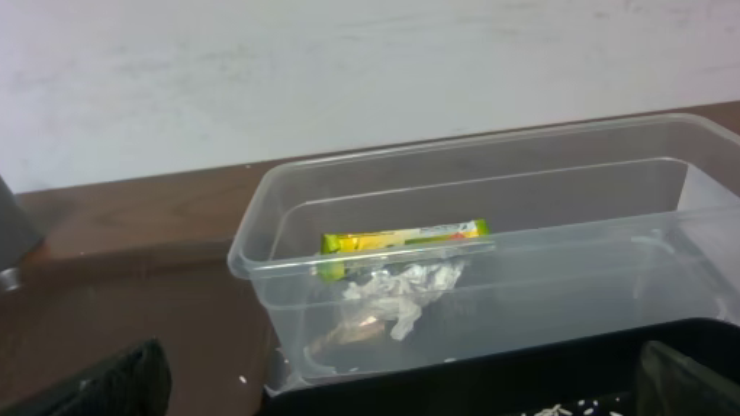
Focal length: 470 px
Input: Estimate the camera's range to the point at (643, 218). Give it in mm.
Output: ~236 millimeters
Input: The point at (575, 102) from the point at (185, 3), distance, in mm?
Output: ~480 millimeters
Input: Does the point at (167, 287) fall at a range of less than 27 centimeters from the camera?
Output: no
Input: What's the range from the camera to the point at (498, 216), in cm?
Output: ~37.9 centimeters
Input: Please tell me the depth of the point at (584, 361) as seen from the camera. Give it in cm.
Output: ~25.0 centimeters
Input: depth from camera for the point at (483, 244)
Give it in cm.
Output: ~23.9 centimeters
